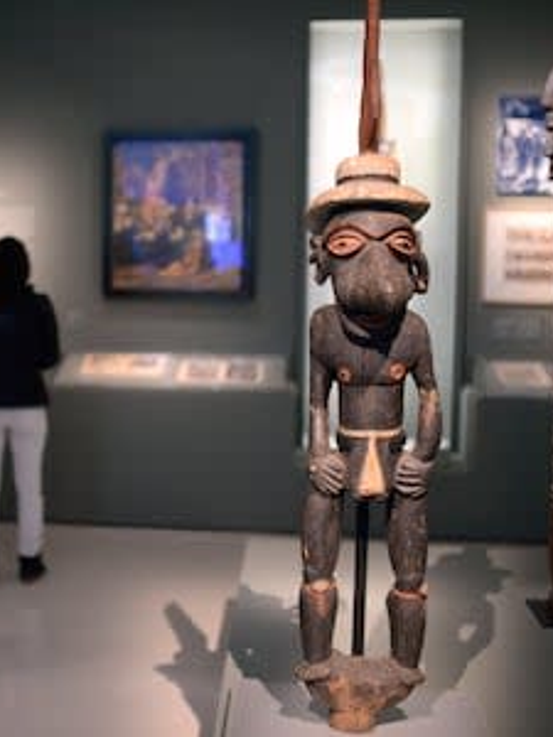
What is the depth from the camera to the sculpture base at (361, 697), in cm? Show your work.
Opposite edges: (298, 675), (423, 675)
Real size parallel to the image plane: about 36.9 cm
Size in the image = 423 - 298 = 125 px
Focal length: about 1240 px
Distance from the camera = focal length * real size / size in the image = 1240 * 36.9 / 125 = 366.0 cm
